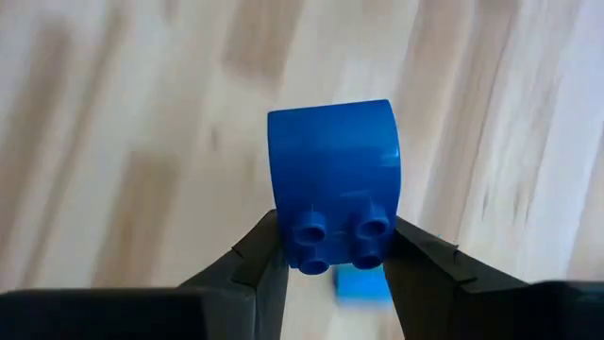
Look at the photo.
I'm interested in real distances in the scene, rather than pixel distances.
- The spot at pixel (386, 203) from the spot at pixel (29, 240), distance?
- about 0.258 metres
- I'd like to know the distance between the spot at pixel (436, 110) and the spot at pixel (108, 155).
- about 0.249 metres
- Find the distance between the spot at pixel (46, 229) and the camera.
- about 0.216 metres
